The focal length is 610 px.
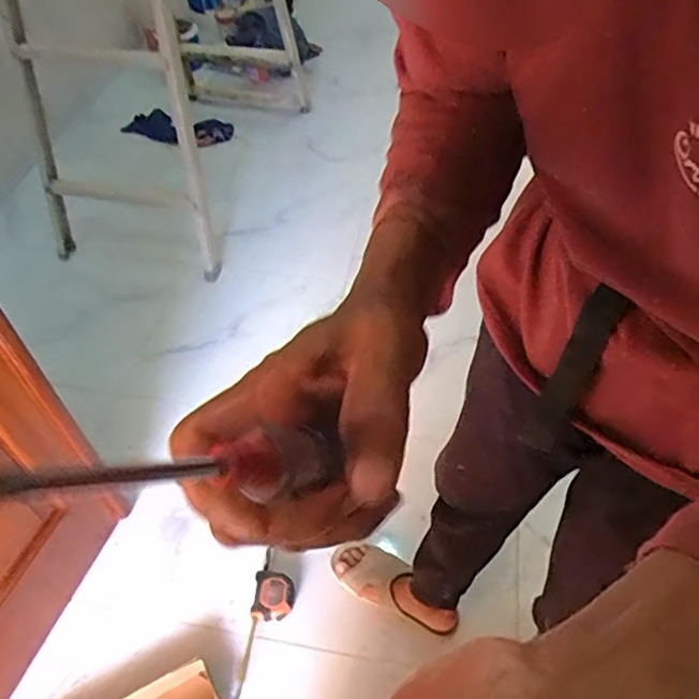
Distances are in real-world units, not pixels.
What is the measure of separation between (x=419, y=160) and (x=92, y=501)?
41.90 inches

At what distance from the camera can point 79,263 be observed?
1.792m

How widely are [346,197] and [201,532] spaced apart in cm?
126.5

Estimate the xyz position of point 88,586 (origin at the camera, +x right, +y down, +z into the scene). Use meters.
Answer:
(-0.527, 0.480, 1.223)

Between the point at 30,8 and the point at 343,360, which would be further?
the point at 30,8

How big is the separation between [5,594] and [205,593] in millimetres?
352

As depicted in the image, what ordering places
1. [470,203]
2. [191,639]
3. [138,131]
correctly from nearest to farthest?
[470,203] → [191,639] → [138,131]

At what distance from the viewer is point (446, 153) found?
0.367 meters

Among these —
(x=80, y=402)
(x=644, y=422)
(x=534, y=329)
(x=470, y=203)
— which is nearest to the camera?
(x=470, y=203)

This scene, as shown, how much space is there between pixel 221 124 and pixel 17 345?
5.132 feet

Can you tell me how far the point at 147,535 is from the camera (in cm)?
127.8

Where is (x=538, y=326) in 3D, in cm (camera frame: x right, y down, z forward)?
(15.2, -1.9, 48.7)

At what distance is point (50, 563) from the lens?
3.701 ft

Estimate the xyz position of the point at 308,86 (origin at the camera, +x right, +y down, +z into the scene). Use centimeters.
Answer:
(-15.9, -101.3, 233.1)

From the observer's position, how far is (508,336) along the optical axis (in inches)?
20.36

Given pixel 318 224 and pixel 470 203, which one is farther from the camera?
pixel 318 224

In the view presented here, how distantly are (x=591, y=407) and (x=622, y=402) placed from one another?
28 mm

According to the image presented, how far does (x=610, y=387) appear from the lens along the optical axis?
435 millimetres

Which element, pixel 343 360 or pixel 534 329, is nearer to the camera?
pixel 343 360

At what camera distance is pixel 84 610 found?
47.33 inches

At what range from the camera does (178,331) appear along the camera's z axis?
154.8cm

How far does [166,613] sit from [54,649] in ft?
0.689

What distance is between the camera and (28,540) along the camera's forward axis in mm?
1058
